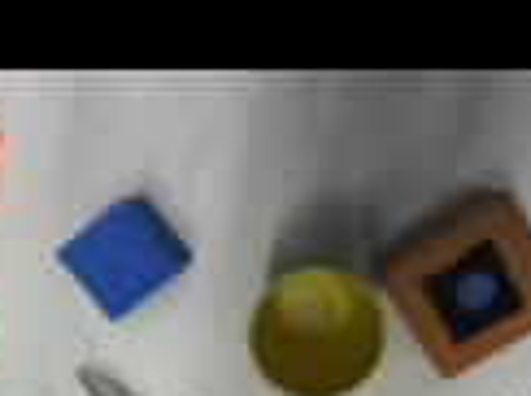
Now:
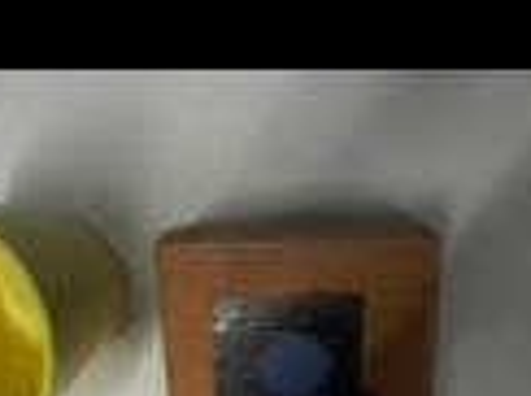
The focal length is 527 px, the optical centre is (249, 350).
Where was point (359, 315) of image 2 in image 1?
[493, 248]
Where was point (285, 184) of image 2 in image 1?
[420, 205]
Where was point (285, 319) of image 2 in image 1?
[460, 271]
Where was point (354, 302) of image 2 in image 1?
[488, 243]
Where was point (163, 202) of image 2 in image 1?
[356, 237]
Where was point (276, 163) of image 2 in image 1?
[413, 196]
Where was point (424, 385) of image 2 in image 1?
out of view
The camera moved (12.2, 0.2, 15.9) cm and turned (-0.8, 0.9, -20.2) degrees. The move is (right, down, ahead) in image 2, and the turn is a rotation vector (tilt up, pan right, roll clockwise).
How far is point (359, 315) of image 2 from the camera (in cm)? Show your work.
Match in image 1: (493, 248)
Lens distortion: small
Without the rotation = (493, 248) rotated by (0.8, -0.9, 20.2) degrees = (505, 330)
Disparity in x = 505 - 359 = 146 px
Pixels from centre = 505 - 249 = 256 px
Depth = (focal length * move right - pixels from centre * move ahead) / disparity = (527 * 12.2 - 256 * 15.9) / 146 = (6429.4 - 4070.4) / 146 = 2359 / 146 = 16.2 cm
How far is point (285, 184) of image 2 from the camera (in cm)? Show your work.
Match in image 1: (420, 205)
Lens distortion: small
Without the rotation = (420, 205) rotated by (0.8, -0.9, 20.2) degrees = (452, 265)
Disparity in x = 452 - 285 = 167 px
Pixels from centre = 452 - 249 = 203 px
Depth = (focal length * move right - pixels from centre * move ahead) / disparity = (527 * 12.2 - 203 * 15.9) / 167 = (6429.4 - 3227.7) / 167 = 3201.7 / 167 = 19.2 cm
